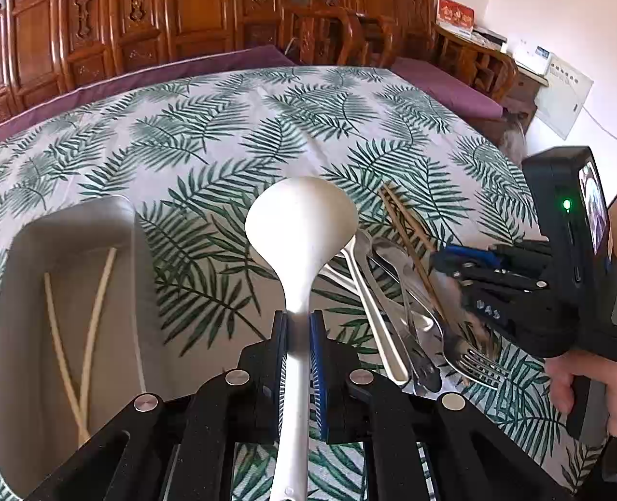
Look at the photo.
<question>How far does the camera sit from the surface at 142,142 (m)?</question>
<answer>0.322</answer>
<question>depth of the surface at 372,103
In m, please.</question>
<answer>0.456</answer>
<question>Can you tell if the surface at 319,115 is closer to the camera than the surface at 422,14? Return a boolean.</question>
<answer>True</answer>
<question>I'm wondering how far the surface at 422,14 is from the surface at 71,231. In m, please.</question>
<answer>1.655</answer>
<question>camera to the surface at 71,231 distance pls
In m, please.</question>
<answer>0.186</answer>
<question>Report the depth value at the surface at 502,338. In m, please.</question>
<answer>0.207</answer>
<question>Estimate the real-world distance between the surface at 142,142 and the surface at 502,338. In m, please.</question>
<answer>0.452</answer>
